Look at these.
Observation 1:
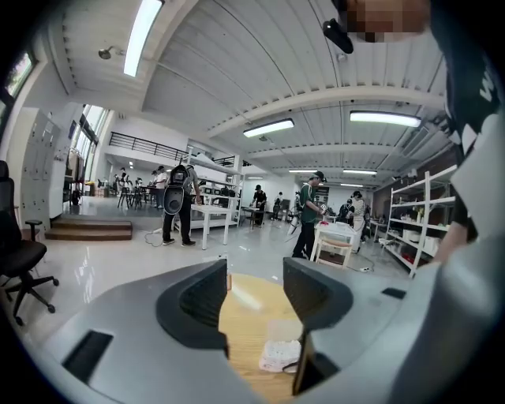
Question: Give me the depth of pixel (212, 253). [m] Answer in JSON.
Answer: {"estimate_m": 1.97}

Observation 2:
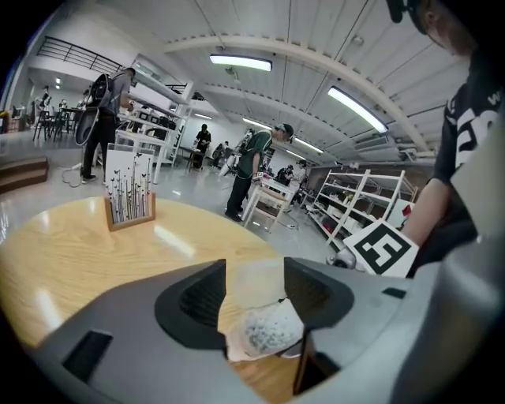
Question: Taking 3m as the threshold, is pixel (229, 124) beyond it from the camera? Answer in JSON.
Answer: {"estimate": true}

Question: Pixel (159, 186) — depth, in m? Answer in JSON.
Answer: {"estimate_m": 1.79}

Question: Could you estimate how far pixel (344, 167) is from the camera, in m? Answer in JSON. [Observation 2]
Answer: {"estimate_m": 3.33}

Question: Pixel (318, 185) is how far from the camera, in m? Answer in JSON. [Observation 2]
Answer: {"estimate_m": 4.74}

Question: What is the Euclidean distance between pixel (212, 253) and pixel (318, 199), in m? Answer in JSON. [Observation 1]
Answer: {"estimate_m": 4.93}

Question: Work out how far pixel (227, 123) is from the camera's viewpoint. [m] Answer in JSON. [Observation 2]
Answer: {"estimate_m": 4.32}

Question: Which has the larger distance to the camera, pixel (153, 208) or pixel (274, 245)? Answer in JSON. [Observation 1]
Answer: {"estimate": "pixel (153, 208)"}

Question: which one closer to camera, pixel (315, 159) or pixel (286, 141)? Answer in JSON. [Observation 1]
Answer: {"estimate": "pixel (286, 141)"}

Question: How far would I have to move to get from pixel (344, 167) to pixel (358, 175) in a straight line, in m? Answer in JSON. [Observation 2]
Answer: {"estimate_m": 1.16}

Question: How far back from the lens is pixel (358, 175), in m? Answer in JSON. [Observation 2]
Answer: {"estimate_m": 2.36}

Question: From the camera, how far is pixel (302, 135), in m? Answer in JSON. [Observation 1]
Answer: {"estimate_m": 2.85}

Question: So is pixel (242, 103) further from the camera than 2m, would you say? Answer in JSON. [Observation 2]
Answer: {"estimate": true}

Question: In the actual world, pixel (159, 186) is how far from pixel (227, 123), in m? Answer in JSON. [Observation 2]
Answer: {"estimate_m": 3.90}

